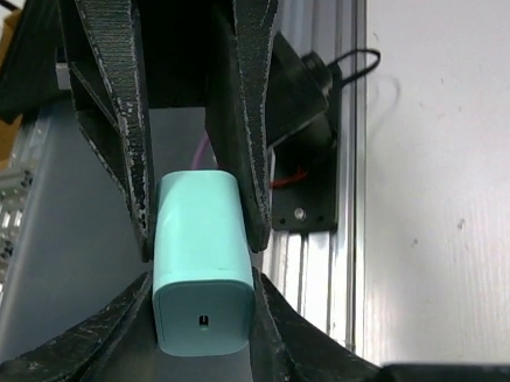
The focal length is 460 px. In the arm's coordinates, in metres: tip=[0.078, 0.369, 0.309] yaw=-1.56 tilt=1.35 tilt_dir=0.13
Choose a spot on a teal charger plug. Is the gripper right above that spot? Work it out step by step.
Teal charger plug: at (202, 293)
Going straight down, the gripper lands at: (204, 281)
Error right in the picture ≈ 0.014 m
Error up in the picture ≈ -0.013 m
Picture right, in the arm's axes = (cos(yaw), sin(yaw)) = (cos(-1.56), sin(-1.56)) = (0.011, -1.000)
Picture up, in the arm's axes = (-sin(yaw), cos(yaw)) = (1.000, 0.011)
Move = error right × picture right + error up × picture up = 0.014 × (0.011, -1.000) + (-0.013) × (1.000, 0.011) = (-0.013, -0.014) m
New position = tip + move = (0.078, 0.369) + (-0.013, -0.014) = (0.065, 0.355) m
Distance to move = √((-0.013)² + (-0.014)²) = 0.019 m
Lined up (within 0.02 m)? 0.019 < 0.02, so yes
